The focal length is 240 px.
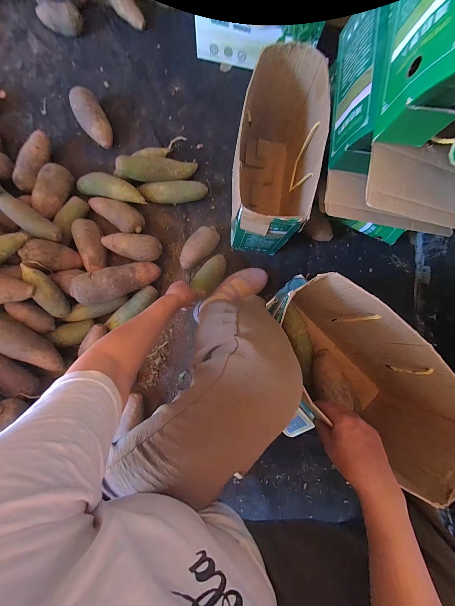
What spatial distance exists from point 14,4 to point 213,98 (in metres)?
0.63

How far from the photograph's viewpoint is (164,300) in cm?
46.8

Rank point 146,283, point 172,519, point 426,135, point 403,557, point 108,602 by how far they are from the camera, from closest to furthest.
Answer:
point 108,602, point 172,519, point 403,557, point 426,135, point 146,283

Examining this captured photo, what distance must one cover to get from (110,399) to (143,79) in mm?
914

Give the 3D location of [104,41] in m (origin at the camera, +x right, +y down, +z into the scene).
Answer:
(-0.368, -0.788, 0.723)

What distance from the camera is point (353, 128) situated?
40.4cm

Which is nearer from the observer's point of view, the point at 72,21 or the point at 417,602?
the point at 417,602

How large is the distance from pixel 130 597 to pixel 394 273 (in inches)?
33.96

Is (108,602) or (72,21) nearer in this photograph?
(108,602)

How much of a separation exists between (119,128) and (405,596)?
1063 mm

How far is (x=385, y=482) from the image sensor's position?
292mm

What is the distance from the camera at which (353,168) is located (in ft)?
1.51

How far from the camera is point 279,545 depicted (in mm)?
360

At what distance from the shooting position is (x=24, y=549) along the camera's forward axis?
11.8cm

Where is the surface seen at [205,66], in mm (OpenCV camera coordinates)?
(-68, -723, 733)

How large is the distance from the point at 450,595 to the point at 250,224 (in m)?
0.60

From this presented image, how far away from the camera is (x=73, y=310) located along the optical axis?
25.25 inches

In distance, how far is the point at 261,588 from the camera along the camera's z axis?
0.27 m

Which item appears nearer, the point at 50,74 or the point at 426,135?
the point at 426,135

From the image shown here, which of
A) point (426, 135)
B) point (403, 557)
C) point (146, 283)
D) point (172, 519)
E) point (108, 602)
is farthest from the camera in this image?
point (146, 283)

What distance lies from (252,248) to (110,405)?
0.55m

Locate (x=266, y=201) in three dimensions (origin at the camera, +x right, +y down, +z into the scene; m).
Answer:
(0.118, -0.313, 0.739)

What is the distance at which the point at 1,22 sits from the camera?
27.52 inches
